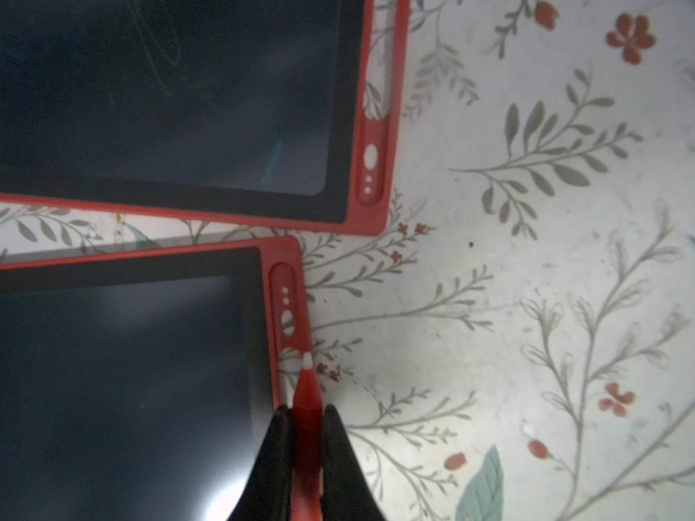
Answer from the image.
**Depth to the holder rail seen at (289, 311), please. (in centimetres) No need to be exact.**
Estimated at 11 centimetres.

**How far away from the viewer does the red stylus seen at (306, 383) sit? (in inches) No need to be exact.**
Its depth is about 3 inches.

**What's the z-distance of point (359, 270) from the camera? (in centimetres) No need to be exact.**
11 centimetres.

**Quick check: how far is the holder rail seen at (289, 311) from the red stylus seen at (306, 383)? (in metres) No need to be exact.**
Close to 0.03 metres.

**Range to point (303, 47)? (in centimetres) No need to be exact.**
Around 11 centimetres.

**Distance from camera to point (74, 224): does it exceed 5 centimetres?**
yep

